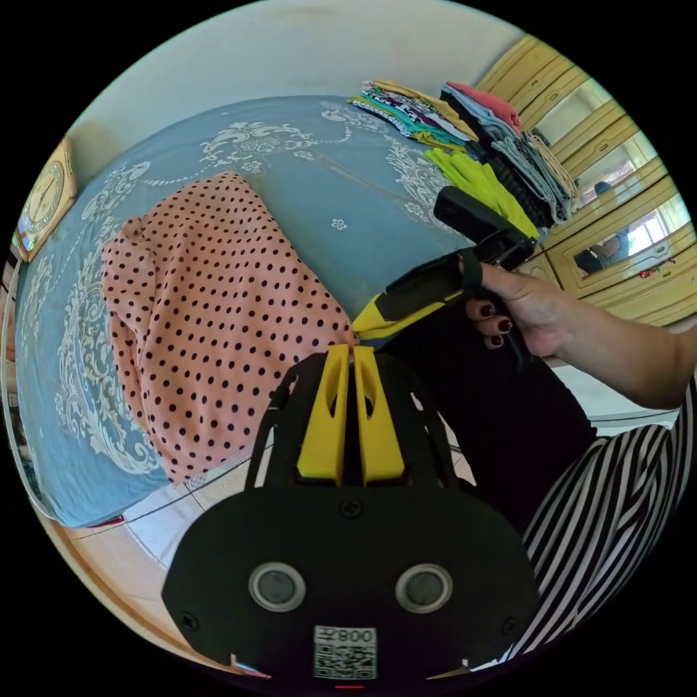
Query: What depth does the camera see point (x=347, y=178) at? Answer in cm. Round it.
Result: 31 cm
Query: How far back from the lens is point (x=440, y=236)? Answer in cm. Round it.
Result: 33 cm
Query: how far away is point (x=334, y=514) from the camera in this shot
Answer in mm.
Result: 45 mm
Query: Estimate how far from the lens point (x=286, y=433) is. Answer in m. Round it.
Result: 0.07 m
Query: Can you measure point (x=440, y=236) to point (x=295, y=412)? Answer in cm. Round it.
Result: 41 cm
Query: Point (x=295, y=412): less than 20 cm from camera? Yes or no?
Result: yes
